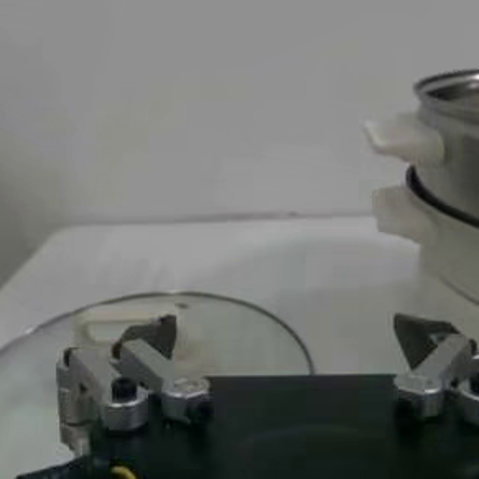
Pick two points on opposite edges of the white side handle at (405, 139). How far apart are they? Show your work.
Physical size ≈ 5.0 cm
Edges: (367, 139), (441, 139)
Size in the image = 441 − 367 = 74 px
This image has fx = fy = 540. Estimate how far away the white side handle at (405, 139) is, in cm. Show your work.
Depth = focal length × physical size / size in the image = 540 × 5.0 / 74 = 36.5 cm
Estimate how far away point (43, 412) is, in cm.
41.0
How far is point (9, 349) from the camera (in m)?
0.489
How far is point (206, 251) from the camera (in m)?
0.673
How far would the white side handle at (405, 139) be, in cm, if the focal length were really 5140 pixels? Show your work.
Depth = focal length × physical size / size in the image = 5140 × 5.0 / 74 = 347.3 cm
